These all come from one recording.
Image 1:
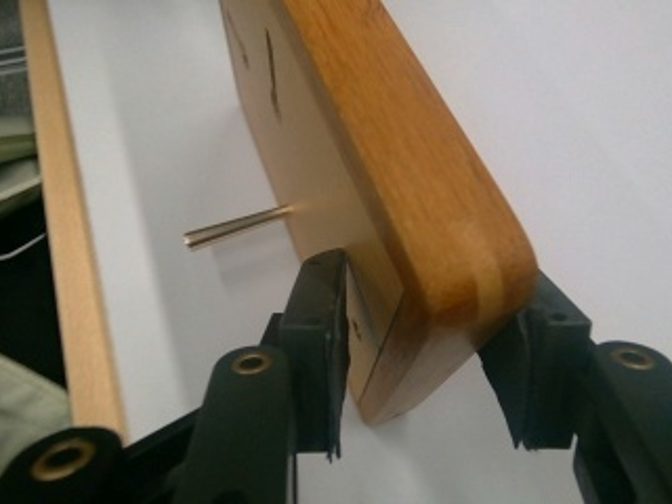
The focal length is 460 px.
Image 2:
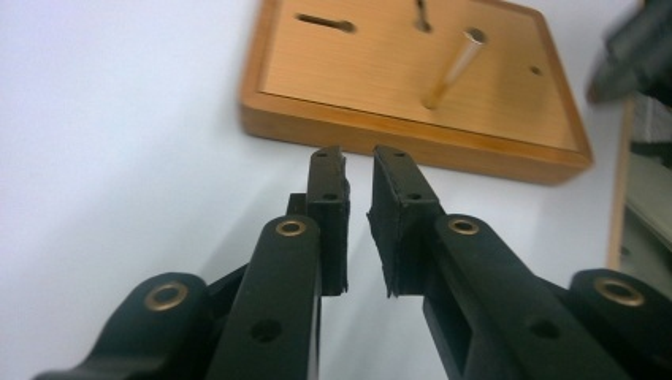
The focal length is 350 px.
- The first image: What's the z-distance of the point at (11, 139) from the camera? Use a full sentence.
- The picture puts the point at (11, 139) at a depth of 294mm.
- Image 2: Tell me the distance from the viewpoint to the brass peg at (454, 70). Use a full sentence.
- From the look of it, the brass peg at (454, 70) is 150mm from the camera.
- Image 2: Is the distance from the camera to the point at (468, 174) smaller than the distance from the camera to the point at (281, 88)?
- no
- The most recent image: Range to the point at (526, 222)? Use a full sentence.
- The camera sees the point at (526, 222) at a depth of 180mm.
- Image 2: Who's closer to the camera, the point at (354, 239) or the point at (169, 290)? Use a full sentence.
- Measured from the camera, the closer of the point at (354, 239) and the point at (169, 290) is the point at (169, 290).
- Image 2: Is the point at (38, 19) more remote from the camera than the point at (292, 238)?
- yes
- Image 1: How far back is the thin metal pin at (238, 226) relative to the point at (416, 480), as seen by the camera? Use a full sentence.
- The additional distance from the camera to the thin metal pin at (238, 226), beyond the point at (416, 480), is 39mm.
